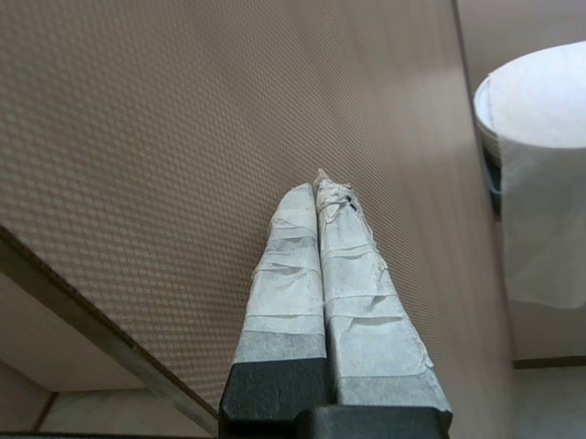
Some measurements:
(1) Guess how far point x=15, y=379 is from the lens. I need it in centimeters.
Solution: 122.4
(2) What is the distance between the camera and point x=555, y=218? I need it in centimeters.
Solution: 56.2
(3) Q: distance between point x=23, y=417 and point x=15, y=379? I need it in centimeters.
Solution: 11.3
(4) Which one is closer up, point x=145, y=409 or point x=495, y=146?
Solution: point x=495, y=146
